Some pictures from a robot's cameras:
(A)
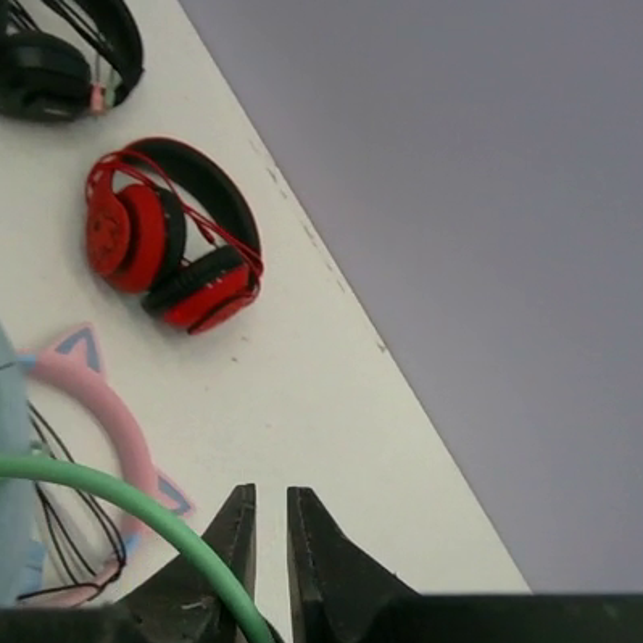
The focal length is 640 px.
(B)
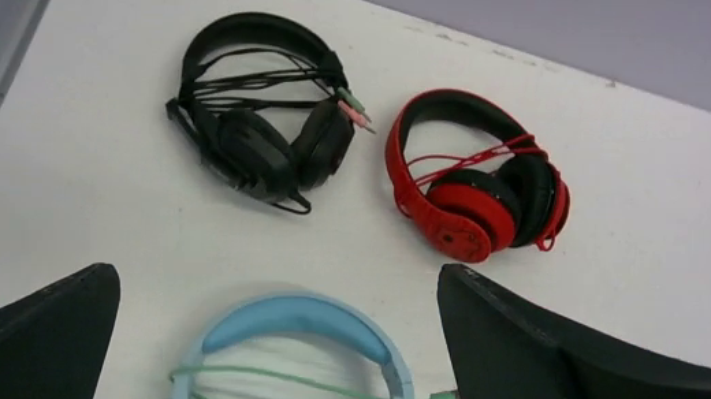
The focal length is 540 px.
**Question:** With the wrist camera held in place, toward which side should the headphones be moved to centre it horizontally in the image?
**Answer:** left

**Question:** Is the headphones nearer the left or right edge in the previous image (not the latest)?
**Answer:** left

